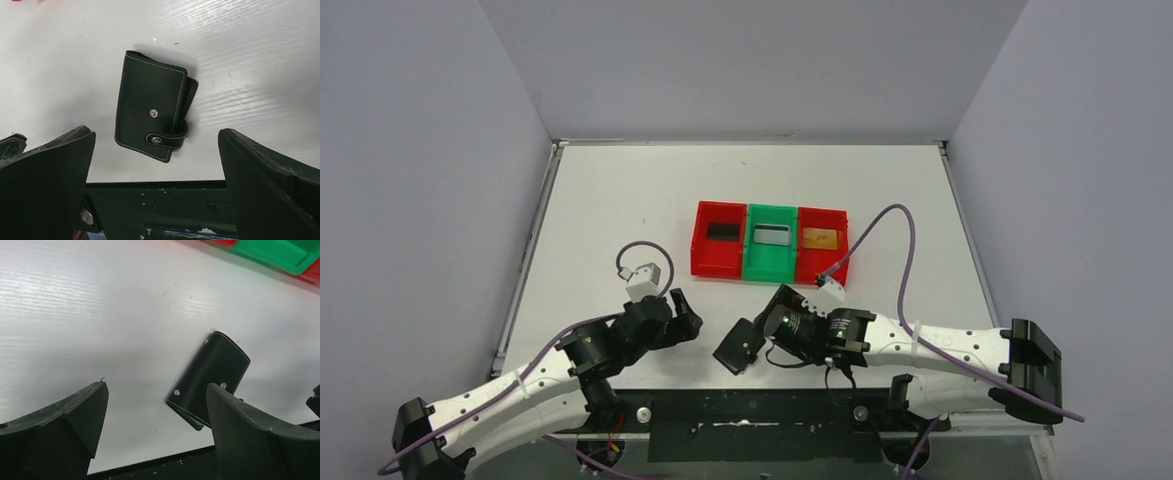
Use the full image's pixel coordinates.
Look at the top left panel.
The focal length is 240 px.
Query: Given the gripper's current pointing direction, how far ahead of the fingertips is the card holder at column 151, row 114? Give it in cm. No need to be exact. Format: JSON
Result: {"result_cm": 7}
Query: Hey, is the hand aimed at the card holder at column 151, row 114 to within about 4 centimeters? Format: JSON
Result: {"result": false}
